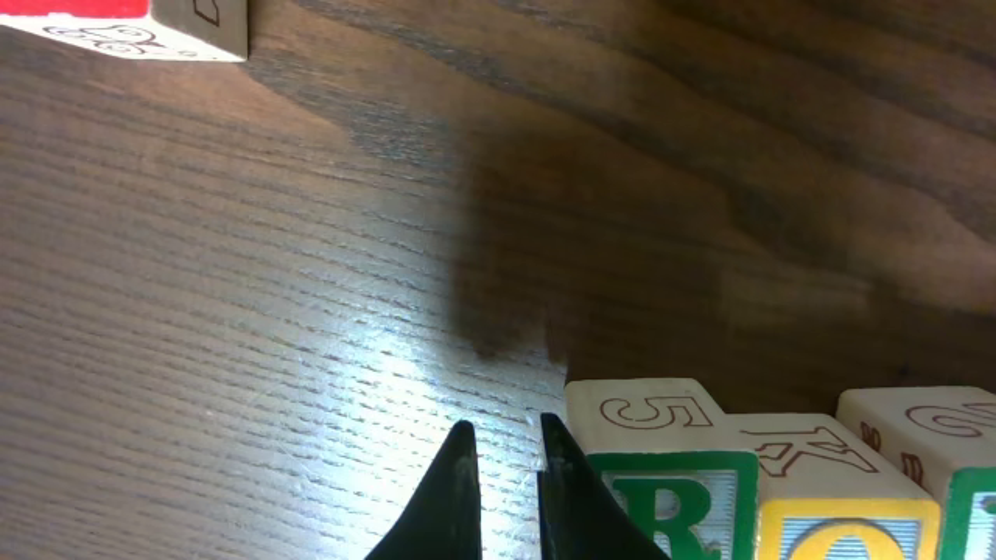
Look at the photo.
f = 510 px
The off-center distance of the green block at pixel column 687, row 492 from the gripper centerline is thirty-two millimetres to the right.
